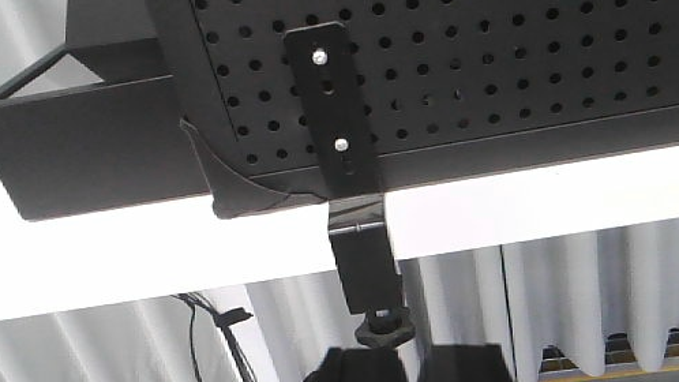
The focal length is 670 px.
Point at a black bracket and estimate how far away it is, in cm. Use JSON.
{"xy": [317, 49], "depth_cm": 32.1}
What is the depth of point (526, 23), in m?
0.319
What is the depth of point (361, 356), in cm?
10.8
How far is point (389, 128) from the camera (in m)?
0.347
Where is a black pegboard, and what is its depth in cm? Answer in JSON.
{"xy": [492, 29], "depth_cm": 31.9}
